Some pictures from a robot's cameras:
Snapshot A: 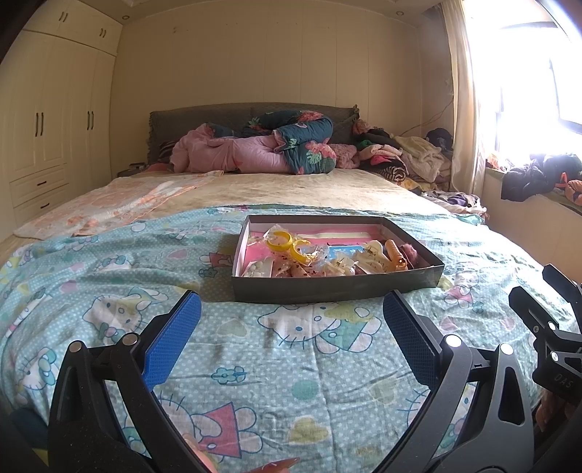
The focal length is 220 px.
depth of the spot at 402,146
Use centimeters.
177 cm
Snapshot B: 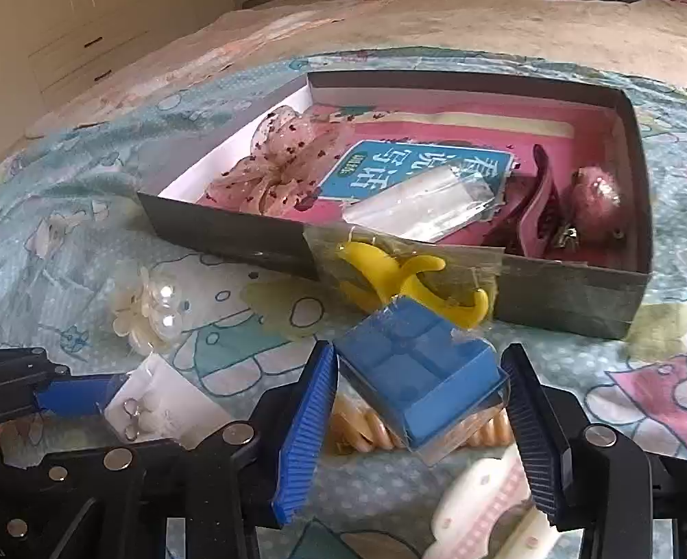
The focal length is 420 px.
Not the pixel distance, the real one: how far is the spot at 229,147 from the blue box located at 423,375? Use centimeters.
29 cm
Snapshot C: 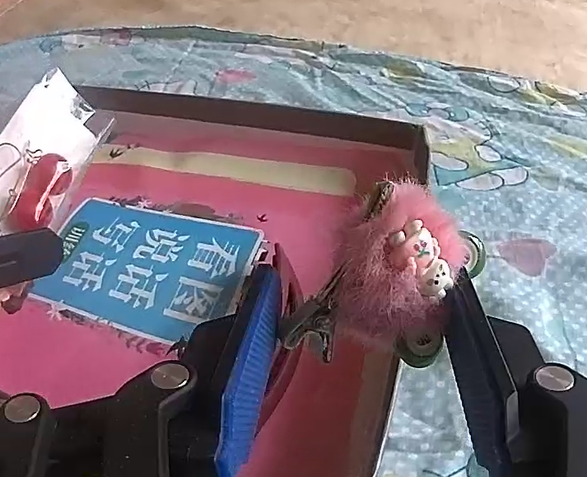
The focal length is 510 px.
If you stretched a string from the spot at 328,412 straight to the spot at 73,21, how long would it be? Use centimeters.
56 cm
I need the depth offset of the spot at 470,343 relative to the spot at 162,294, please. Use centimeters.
-16 cm
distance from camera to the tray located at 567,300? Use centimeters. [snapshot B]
15 cm
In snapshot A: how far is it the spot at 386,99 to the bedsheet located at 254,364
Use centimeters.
278 cm
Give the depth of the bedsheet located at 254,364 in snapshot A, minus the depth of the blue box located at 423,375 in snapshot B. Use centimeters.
8 cm
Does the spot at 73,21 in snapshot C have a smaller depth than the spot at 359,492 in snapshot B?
No
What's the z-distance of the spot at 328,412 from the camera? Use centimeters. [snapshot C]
20 cm
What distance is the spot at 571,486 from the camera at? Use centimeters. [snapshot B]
6 cm
